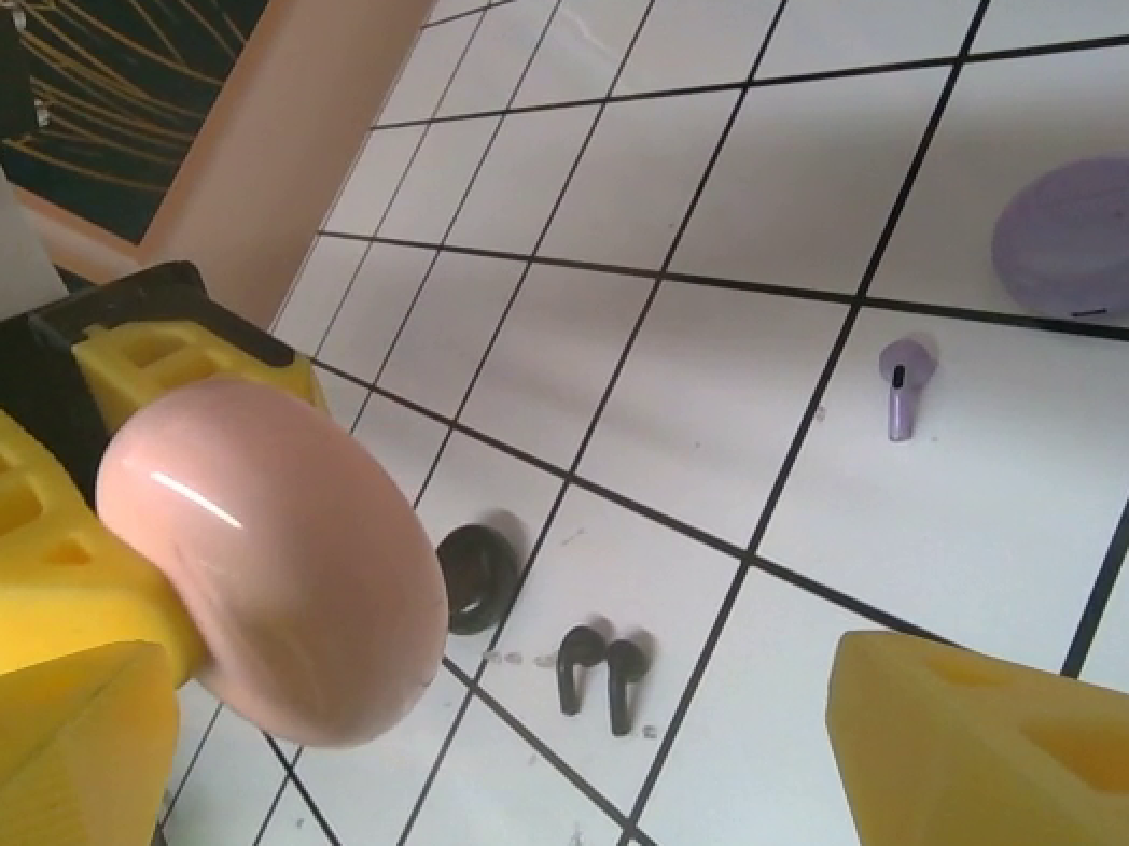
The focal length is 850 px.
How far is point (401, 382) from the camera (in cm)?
51.9
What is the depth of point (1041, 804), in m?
0.059
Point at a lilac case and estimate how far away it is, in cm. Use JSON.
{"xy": [1086, 237], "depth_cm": 23.6}
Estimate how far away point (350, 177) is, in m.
0.719
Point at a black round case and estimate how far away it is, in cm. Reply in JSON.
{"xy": [477, 580], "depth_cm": 36.9}
